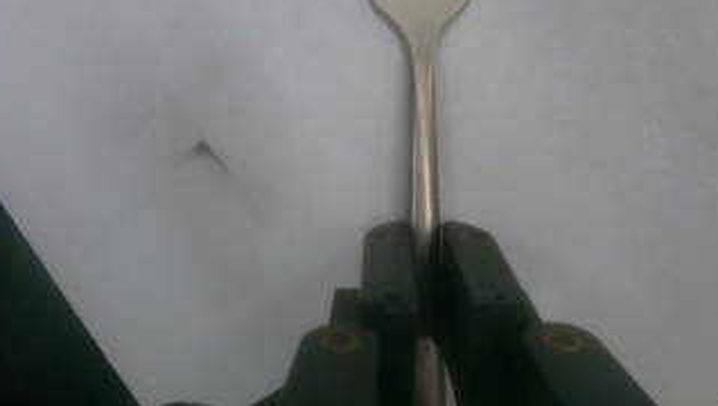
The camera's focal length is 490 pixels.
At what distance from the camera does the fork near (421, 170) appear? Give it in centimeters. Approximately 10.3 cm.
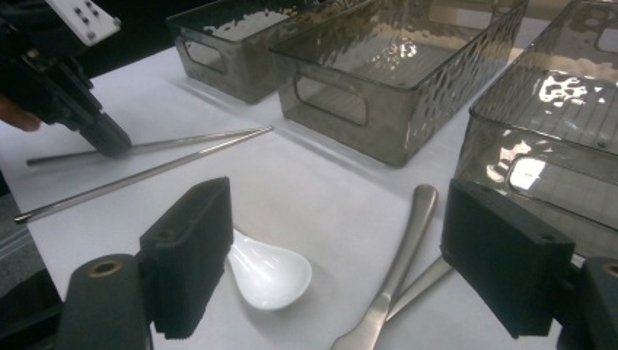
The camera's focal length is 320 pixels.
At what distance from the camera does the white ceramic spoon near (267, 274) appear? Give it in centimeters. Approximately 21.3 cm.
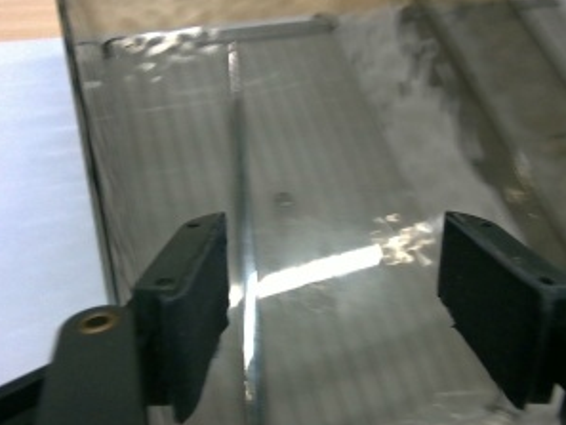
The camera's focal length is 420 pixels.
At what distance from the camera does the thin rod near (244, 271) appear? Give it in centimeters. Approximately 20.1 cm.
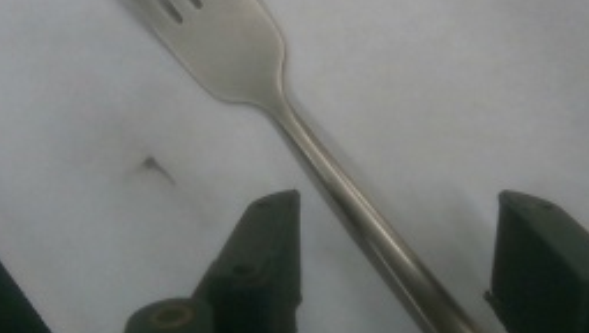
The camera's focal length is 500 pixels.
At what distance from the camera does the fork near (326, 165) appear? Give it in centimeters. Approximately 12.3 cm.
